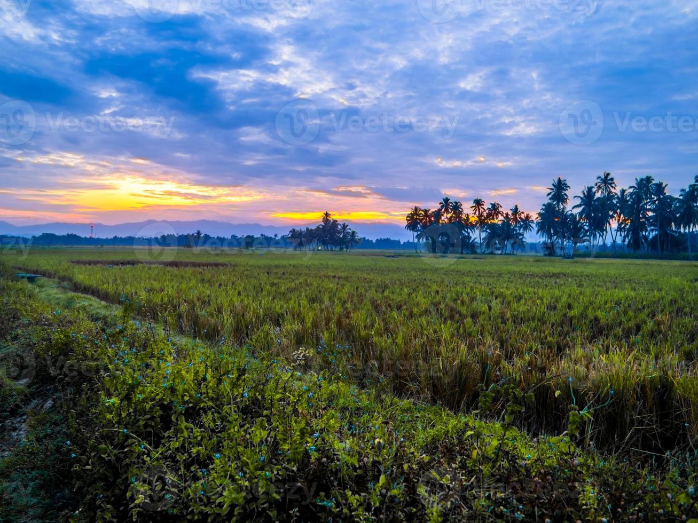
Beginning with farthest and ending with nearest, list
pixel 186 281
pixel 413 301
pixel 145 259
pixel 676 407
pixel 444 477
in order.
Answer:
pixel 145 259, pixel 186 281, pixel 413 301, pixel 676 407, pixel 444 477

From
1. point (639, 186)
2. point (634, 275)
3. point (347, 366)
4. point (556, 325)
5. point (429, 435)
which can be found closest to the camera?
point (429, 435)

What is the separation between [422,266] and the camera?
30.2 meters

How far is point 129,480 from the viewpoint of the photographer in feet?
7.63

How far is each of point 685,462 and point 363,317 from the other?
14.2 ft

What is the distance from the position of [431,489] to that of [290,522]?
0.83 meters

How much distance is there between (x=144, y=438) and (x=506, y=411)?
312 centimetres

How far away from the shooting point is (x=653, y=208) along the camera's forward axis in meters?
68.8

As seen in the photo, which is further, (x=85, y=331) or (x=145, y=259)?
(x=145, y=259)

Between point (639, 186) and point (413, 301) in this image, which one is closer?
point (413, 301)

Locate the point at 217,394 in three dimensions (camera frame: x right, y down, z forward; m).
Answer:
(-1.13, 1.14, 3.10)

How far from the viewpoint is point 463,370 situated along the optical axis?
4156 mm

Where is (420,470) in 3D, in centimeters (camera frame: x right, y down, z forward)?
(44, 131, 233)

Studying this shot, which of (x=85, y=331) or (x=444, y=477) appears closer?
(x=444, y=477)

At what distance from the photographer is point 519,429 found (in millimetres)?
3647

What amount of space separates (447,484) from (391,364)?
7.91ft

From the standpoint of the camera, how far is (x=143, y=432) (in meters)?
2.70

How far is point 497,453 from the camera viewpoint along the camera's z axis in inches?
93.2

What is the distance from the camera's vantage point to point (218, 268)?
78.0 ft

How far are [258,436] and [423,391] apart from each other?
232 centimetres

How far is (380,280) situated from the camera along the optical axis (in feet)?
50.6

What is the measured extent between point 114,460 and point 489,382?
3579 mm

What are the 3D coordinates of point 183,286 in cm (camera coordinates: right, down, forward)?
(-522, 79, 1143)
